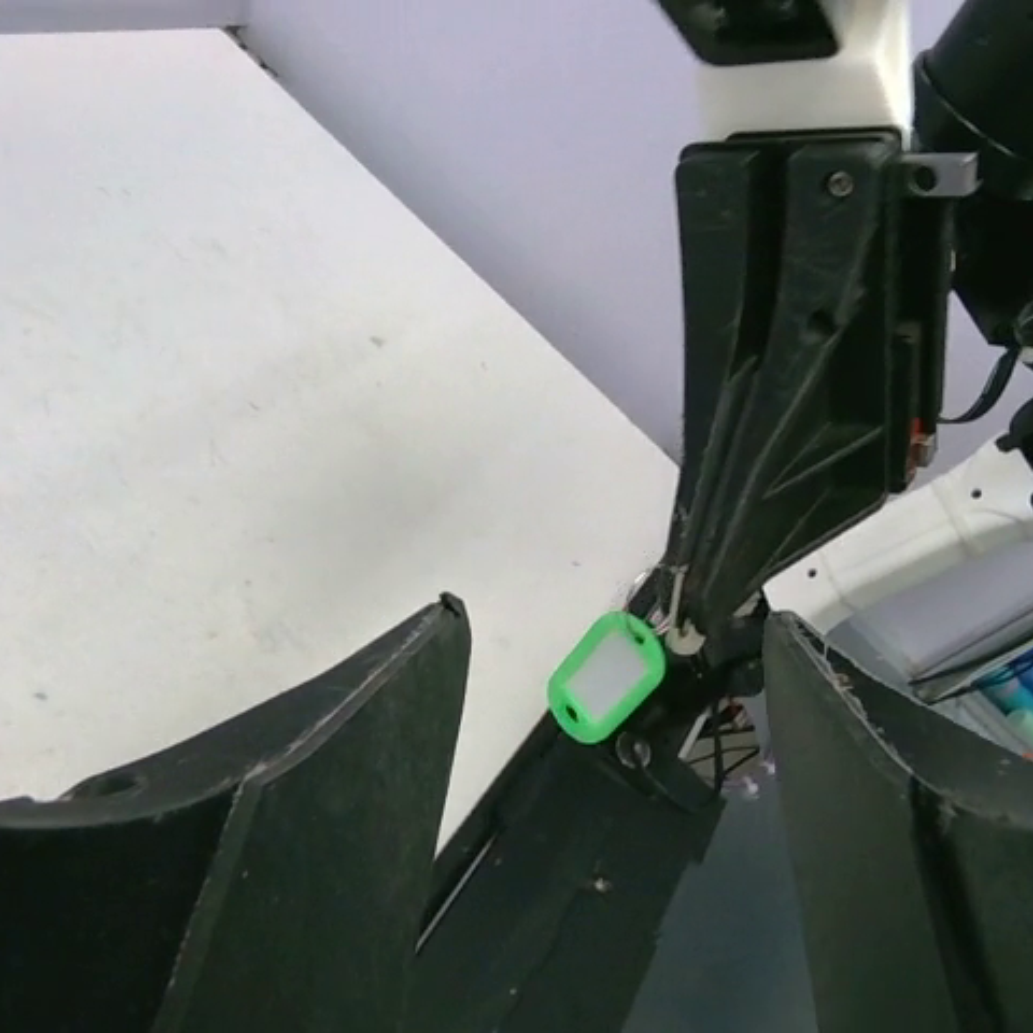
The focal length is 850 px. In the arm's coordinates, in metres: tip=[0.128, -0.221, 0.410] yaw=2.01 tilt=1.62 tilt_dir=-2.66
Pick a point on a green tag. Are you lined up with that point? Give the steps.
Green tag: at (612, 672)
Spot straight below the gripper: (141, 1031)
Error right in the picture ≈ 0.030 m
Error up in the picture ≈ 0.027 m
Picture right, in the arm's axes = (cos(yaw), sin(yaw)) = (cos(2.01), sin(2.01)) = (-0.425, 0.905)
Picture up, in the arm's axes = (-sin(yaw), cos(yaw)) = (-0.905, -0.425)
Move = error right × picture right + error up × picture up = 0.030 × (-0.425, 0.905) + 0.027 × (-0.905, -0.425) = (-0.037, 0.016) m
Goal = tip + move = (0.128, -0.221) + (-0.037, 0.016) = (0.091, -0.205) m
Distance to move = √((-0.037)² + 0.016²) = 0.040 m
Lined up (within 0.02 m)? 0.040 ≥ 0.02, so no
